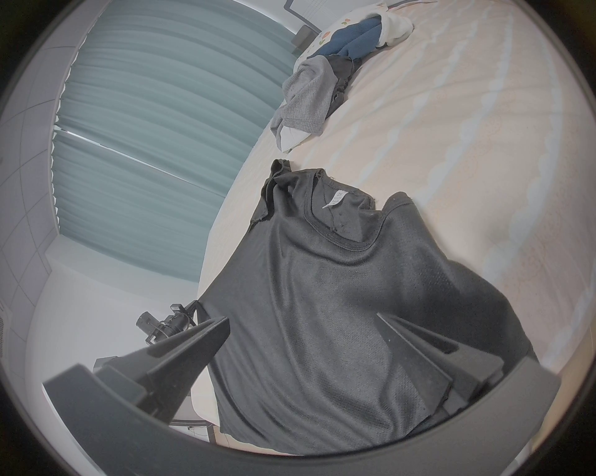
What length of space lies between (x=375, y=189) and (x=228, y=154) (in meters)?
1.589

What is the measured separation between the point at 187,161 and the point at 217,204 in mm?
552

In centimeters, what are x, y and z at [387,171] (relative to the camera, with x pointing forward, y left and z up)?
(14.6, -9.4, 6.9)

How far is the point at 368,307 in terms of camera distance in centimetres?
11.8

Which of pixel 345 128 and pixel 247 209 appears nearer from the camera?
pixel 345 128

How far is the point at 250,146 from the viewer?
136.5 cm

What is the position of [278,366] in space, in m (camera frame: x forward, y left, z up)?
(0.170, 0.024, -0.163)

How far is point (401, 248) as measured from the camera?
0.104 m

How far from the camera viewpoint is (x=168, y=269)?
1.996m

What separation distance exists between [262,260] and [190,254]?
2188 millimetres

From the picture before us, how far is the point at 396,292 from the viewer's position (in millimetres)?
102

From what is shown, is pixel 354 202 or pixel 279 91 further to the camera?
pixel 279 91

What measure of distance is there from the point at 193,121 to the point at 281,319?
65.86 inches

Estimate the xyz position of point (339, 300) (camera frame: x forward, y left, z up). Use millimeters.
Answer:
(143, -40, -58)

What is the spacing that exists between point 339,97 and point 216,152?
4.750 feet

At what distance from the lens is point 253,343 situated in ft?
0.758

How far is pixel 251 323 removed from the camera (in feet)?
0.828

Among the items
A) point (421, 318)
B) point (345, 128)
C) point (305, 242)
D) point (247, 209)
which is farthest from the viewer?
point (247, 209)

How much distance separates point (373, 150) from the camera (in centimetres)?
16.9

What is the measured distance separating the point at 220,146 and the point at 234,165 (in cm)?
22.4

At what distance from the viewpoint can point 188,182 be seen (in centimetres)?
138.4

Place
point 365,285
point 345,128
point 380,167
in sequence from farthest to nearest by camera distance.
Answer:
point 345,128 > point 380,167 > point 365,285

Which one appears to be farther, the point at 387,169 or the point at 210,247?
the point at 210,247
